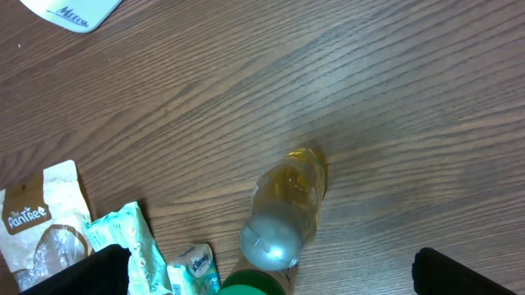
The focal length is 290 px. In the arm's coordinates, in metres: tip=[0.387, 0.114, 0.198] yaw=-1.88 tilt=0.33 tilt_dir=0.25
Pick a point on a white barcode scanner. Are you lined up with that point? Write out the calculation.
White barcode scanner: pixel (78, 14)
Going straight down, the gripper lands at: (297, 209)
Gap right in the picture ≈ -0.249 m
Gap up in the picture ≈ 0.152 m
Picture right, in the arm's axes = (cos(yaw), sin(yaw)) = (cos(-1.88), sin(-1.88)) = (-0.304, -0.953)
Picture up, in the arm's axes = (-sin(yaw), cos(yaw)) = (0.953, -0.304)
Move = gap right × picture right + gap up × picture up = -0.249 × (-0.304, -0.953) + 0.152 × (0.953, -0.304) = (0.221, 0.191) m
New position = tip + move = (0.387, 0.114) + (0.221, 0.191) = (0.608, 0.305) m
Length of the move = √(0.221² + 0.191²) = 0.292 m
Lined up (within 0.02 m)? 0.292 ≥ 0.02, so no
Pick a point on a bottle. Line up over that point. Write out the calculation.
Bottle: pixel (254, 294)
Going straight down, the gripper lands at: (297, 209)
Gap right in the picture ≈ -0.043 m
Gap up in the picture ≈ -0.100 m
Picture right, in the arm's axes = (cos(yaw), sin(yaw)) = (cos(-1.88), sin(-1.88)) = (-0.304, -0.953)
Picture up, in the arm's axes = (-sin(yaw), cos(yaw)) = (0.953, -0.304)
Move = gap right × picture right + gap up × picture up = -0.043 × (-0.304, -0.953) + (-0.100) × (0.953, -0.304) = (-0.082, 0.071) m
New position = tip + move = (0.387, 0.114) + (-0.082, 0.071) = (0.305, 0.185) m
Length of the move = √((-0.082)² + 0.071²) = 0.108 m
Already lined up (within 0.02 m)? 0.108 ≥ 0.02, so no
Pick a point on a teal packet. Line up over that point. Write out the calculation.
Teal packet: pixel (191, 269)
Going straight down, the gripper lands at: (297, 209)
Gap right in the picture ≈ -0.121 m
Gap up in the picture ≈ -0.108 m
Picture right, in the arm's axes = (cos(yaw), sin(yaw)) = (cos(-1.88), sin(-1.88)) = (-0.304, -0.953)
Picture up, in the arm's axes = (-sin(yaw), cos(yaw)) = (0.953, -0.304)
Move = gap right × picture right + gap up × picture up = -0.121 × (-0.304, -0.953) + (-0.108) × (0.953, -0.304) = (-0.066, 0.148) m
New position = tip + move = (0.387, 0.114) + (-0.066, 0.148) = (0.321, 0.262) m
Length of the move = √((-0.066)² + 0.148²) = 0.162 m
Already lined up (within 0.02 m)? 0.162 ≥ 0.02, so no
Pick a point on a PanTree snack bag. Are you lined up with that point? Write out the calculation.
PanTree snack bag: pixel (43, 205)
Going straight down, the gripper lands at: (297, 209)
Gap right in the picture ≈ -0.331 m
Gap up in the picture ≈ -0.064 m
Picture right, in the arm's axes = (cos(yaw), sin(yaw)) = (cos(-1.88), sin(-1.88)) = (-0.304, -0.953)
Picture up, in the arm's axes = (-sin(yaw), cos(yaw)) = (0.953, -0.304)
Move = gap right × picture right + gap up × picture up = -0.331 × (-0.304, -0.953) + (-0.064) × (0.953, -0.304) = (0.040, 0.335) m
New position = tip + move = (0.387, 0.114) + (0.040, 0.335) = (0.427, 0.449) m
Length of the move = √(0.040² + 0.335²) = 0.337 m
Lined up (within 0.02 m)? 0.337 ≥ 0.02, so no
